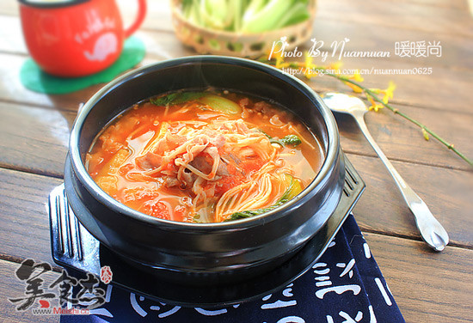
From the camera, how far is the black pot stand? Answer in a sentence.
The black pot stand sits about 37.9 centimeters away.
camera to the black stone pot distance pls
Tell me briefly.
Estimated at 34.7 centimeters.
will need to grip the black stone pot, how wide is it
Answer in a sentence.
It's about 16.0 centimeters across.
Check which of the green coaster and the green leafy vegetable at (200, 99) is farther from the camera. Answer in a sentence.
The green coaster sits farther back.
